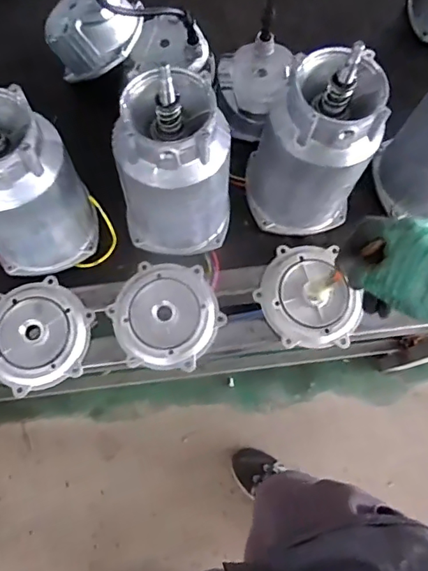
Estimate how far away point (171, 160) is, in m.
0.479
